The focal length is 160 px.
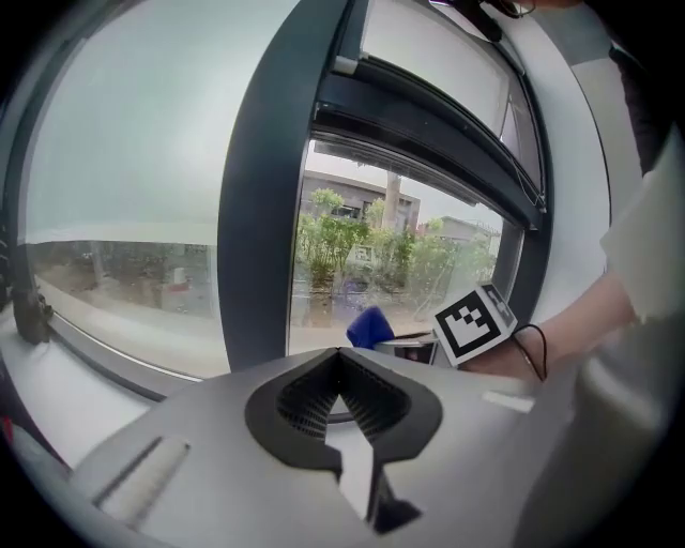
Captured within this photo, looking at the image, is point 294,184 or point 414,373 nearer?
point 414,373

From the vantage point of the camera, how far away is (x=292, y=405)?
0.198 feet

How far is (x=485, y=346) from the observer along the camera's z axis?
11.3 cm

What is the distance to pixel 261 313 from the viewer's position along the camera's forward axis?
16.6cm

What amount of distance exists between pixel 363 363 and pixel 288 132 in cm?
20.2

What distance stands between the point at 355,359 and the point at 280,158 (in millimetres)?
178

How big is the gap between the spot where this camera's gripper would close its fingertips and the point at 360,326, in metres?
0.15

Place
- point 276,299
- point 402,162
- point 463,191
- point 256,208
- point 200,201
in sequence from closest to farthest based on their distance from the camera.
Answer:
1. point 256,208
2. point 276,299
3. point 200,201
4. point 402,162
5. point 463,191

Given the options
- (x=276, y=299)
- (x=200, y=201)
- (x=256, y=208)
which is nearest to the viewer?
(x=256, y=208)

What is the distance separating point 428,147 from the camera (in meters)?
0.22

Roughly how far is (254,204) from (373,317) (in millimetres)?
228

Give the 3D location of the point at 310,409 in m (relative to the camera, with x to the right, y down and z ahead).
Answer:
(-0.017, 0.076, 0.073)

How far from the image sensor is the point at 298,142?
127 mm

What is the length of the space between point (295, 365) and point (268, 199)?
141mm

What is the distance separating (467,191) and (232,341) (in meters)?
0.58

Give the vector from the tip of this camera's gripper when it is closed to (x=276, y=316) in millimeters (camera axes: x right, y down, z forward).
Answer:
(-80, -4, 61)

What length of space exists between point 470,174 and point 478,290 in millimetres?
295

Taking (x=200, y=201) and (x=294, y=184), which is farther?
(x=200, y=201)

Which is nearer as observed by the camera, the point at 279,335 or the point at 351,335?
the point at 279,335

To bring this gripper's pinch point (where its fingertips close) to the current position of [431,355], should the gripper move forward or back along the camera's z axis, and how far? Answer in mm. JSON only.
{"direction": "forward", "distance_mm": 51}

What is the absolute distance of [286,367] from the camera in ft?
0.25

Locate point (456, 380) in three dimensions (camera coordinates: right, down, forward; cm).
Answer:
(5.3, 4.9, 5.6)

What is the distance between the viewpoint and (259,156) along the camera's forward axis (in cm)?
12.4

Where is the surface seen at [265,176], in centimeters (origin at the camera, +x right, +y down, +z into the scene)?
(-7.1, -9.1, 13.1)

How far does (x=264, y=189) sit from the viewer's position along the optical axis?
0.441ft

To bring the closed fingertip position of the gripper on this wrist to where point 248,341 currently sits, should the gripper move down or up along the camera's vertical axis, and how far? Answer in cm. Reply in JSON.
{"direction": "down", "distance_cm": 3.1}

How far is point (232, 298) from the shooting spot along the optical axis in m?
0.15
